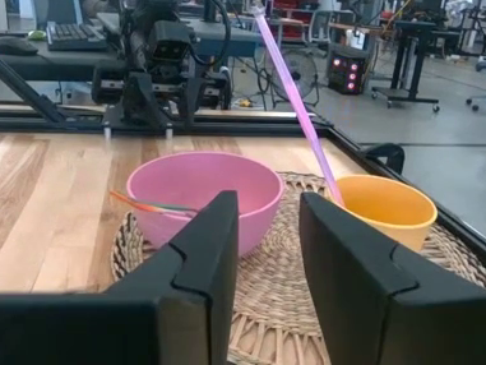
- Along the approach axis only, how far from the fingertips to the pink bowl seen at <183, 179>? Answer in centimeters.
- 32 centimeters forward.
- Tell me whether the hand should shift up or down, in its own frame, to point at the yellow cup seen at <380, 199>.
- Down.
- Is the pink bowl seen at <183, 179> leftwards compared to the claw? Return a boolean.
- true
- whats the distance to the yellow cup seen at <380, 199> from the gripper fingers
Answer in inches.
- Approximately 11 inches.
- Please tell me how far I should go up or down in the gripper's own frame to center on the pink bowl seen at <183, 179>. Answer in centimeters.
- 15 centimeters down.
